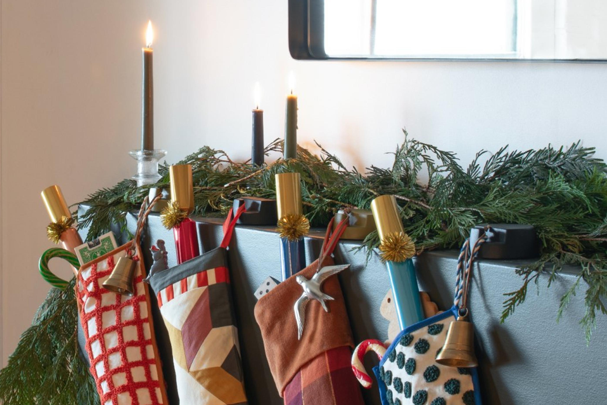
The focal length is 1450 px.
What's the distance to the point at [530, 16] from the camera position? No need to be exact. Answer in a sentence.
Relative to the camera, the point at [530, 16] sits at a depth of 6ft.
I need to know which of the point at [490, 353] and the grey taper candle @ [146, 94] is farther from the camera. Answer in a sentence.
Between the point at [490, 353] and the grey taper candle @ [146, 94], the greater distance from the camera belongs to the grey taper candle @ [146, 94].
Distance of the point at [530, 16] relative to the grey taper candle @ [146, 94]? No need to be exact. Answer in a sentence.
The distance from the grey taper candle @ [146, 94] to the point at [530, 16] is 2ft.
From where this photo was taken, how far away is the point at [398, 63]? No need to be exact. Answer in a sentence.
The distance from the camera to the point at [398, 63] is 7ft.
What is the distance between the point at [490, 353] and the point at [398, 63], measured point to point? No need to be exact. Answer in a sentence.
The direct distance between the point at [490, 353] and the point at [398, 63] works out to 2ft.
Compute the depth of the point at [529, 232] in camera coordinates. No need to be exact. Answer in a sentence.
From the viewpoint of this photo, the point at [529, 232] is 6ft away.
